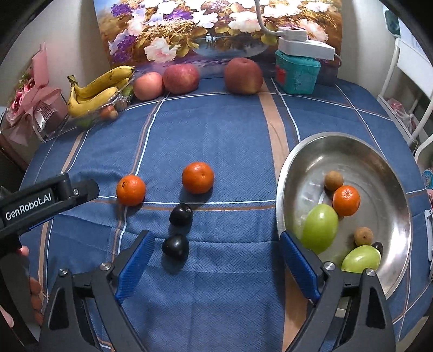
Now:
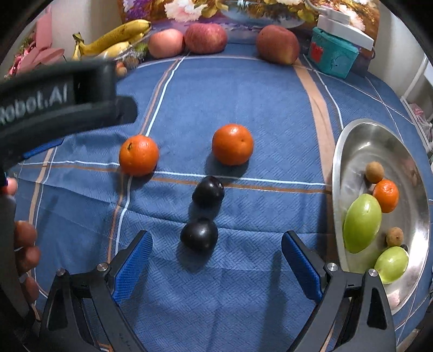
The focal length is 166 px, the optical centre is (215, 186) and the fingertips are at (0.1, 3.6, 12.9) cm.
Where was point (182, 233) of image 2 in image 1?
[162, 245]
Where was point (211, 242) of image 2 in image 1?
[183, 251]
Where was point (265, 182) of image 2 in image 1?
[225, 204]
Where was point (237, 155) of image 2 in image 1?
[200, 186]
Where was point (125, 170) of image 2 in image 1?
[121, 202]
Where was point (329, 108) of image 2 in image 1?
[288, 130]
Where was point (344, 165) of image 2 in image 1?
[298, 180]
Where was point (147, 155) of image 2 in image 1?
[136, 190]
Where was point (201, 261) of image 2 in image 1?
[179, 266]
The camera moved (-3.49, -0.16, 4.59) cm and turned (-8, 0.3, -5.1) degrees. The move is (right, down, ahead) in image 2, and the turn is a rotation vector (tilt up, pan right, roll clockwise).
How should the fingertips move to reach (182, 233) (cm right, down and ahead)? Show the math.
Same point in image 1: (162, 245)
Lens distortion: too large to triangulate
Depth ≈ 12.0 cm
Right of the camera ≈ -2.5 cm
Down from the camera ≈ 3.6 cm
Offset = (right, down, depth) − fingertips = (-2.5, 3.6, 12.0) − (0.1, 3.6, 12.9) = (-2.6, 0.0, -0.9) cm
If I closed now, would that point be between the fingertips? maybe
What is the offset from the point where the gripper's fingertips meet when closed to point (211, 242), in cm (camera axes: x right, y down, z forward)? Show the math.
Same point in image 1: (183, 251)
Lens distortion: too large to triangulate
Depth ≈ 11.7 cm
Right of the camera ≈ -0.3 cm
Down from the camera ≈ 4.1 cm
Offset = (right, down, depth) − fingertips = (-0.3, 4.1, 11.7) − (0.1, 3.6, 12.9) = (-0.4, 0.5, -1.2) cm
If I closed now, would that point be between the fingertips? yes
